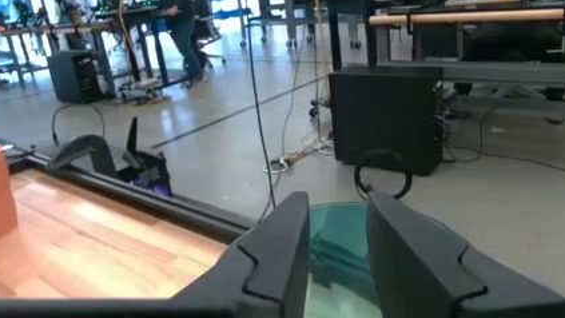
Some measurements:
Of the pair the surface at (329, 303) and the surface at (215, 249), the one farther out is the surface at (215, 249).
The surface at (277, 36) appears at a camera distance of 5.53m.
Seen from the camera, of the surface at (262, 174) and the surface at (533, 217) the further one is the surface at (262, 174).
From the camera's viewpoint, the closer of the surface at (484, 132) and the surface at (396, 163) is the surface at (396, 163).
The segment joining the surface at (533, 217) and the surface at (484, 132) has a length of 1.09m.
